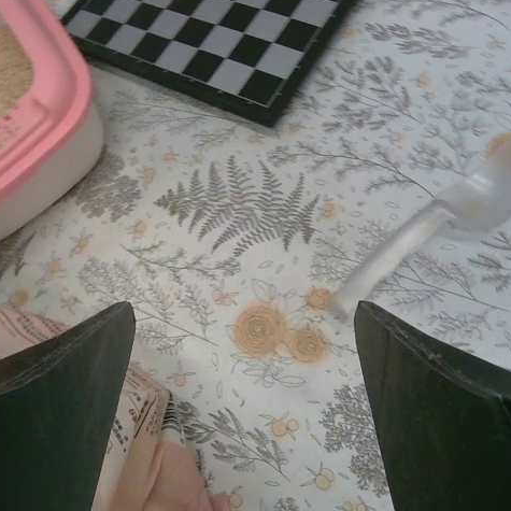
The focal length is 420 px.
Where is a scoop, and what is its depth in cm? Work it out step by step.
Pixel: (473, 207)
Endpoints: (436, 197), (470, 238)
Size in the image = √((470 - 436)² + (238 - 197)²) = 53 px
Real size ≈ 4.5 cm
Depth = focal length × real size / size in the image = 420 × 4.5 / 53 = 35.7 cm
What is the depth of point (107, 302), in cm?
38.7
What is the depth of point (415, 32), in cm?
42.4
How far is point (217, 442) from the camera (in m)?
0.327
